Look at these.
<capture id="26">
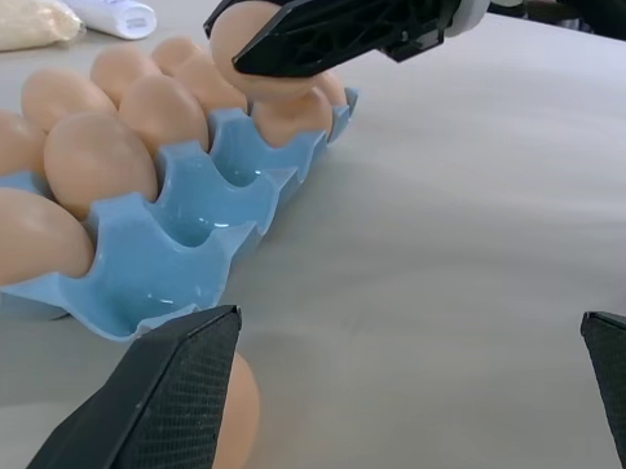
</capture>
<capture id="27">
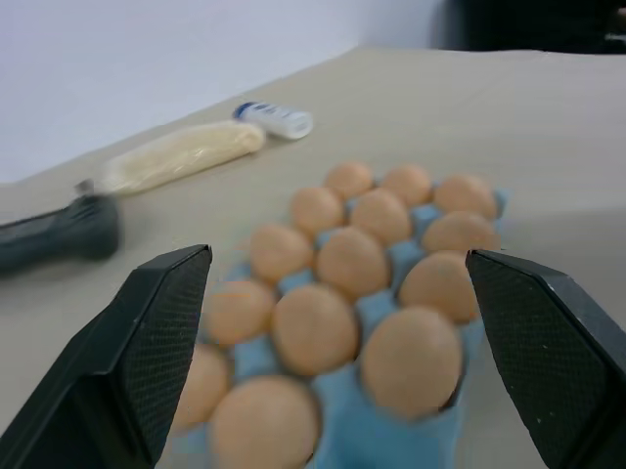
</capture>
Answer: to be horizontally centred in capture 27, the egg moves left.
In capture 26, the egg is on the left.
